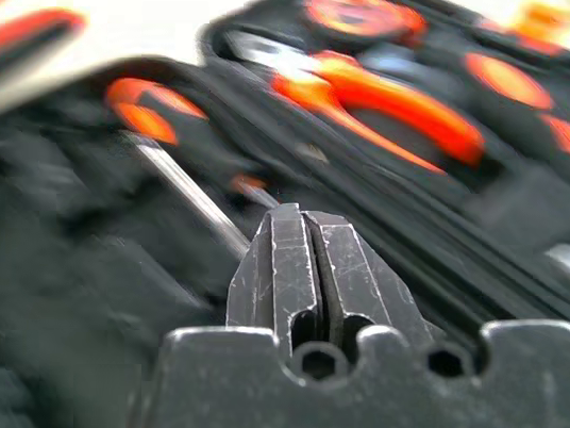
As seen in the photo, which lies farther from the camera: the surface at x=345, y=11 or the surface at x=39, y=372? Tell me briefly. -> The surface at x=345, y=11 is further away.
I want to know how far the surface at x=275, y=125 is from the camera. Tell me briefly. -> Its depth is about 17.5 cm.
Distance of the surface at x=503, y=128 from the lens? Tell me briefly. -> 17.3 cm or so.
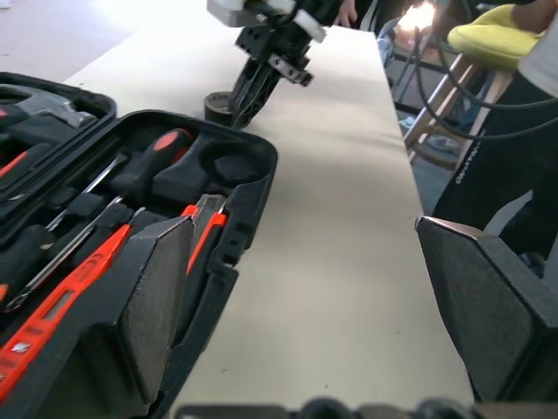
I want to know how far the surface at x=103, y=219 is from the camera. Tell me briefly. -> Its depth is about 20.8 cm.
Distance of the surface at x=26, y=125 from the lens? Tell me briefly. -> 26.1 cm or so.
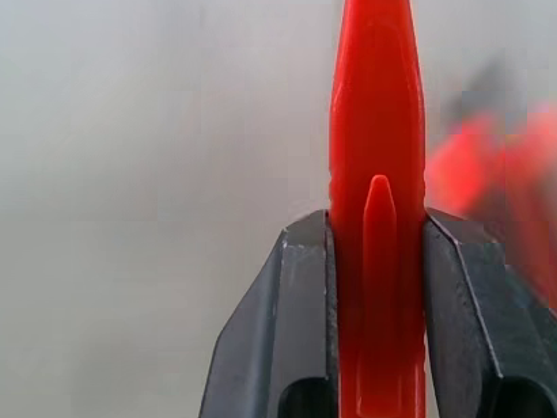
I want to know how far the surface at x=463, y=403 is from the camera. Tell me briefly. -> Its depth is about 6.5 cm.
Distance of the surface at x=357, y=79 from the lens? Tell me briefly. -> 8.6 cm or so.
